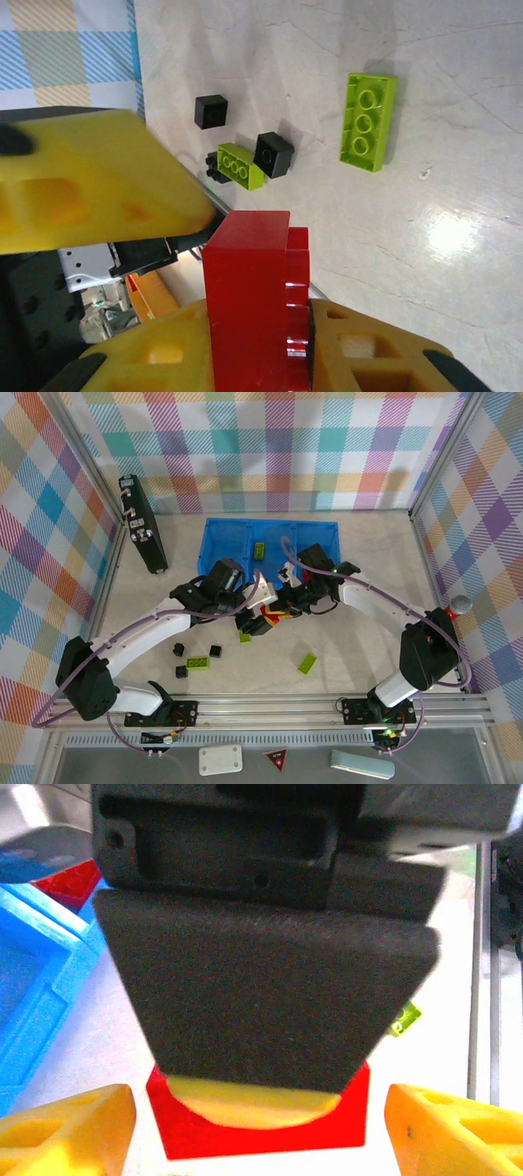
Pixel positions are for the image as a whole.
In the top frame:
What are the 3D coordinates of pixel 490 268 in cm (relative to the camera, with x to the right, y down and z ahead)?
(14.1, 4.4, 19.3)

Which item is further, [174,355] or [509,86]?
[509,86]

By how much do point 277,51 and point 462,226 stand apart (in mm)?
203

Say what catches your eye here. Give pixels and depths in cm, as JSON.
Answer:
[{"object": "red lego", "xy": [253, 286], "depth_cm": 7.4}]

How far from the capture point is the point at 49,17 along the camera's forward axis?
0.503 m

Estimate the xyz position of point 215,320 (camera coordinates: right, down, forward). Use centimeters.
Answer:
(-1.0, 2.9, 7.4)

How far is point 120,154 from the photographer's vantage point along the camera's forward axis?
0.234 ft

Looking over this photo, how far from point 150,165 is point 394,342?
6.5 centimetres

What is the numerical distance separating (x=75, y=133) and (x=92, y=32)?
1.976ft

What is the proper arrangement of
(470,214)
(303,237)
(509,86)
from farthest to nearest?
(470,214), (509,86), (303,237)

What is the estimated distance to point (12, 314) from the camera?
0.372 feet

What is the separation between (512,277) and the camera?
184 mm

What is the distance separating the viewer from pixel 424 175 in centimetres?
20.9

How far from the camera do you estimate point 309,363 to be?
72 millimetres

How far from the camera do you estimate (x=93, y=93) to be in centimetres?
59.7

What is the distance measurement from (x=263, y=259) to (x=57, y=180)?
46 millimetres

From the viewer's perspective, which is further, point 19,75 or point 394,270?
point 19,75

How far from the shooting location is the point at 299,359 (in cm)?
7.9
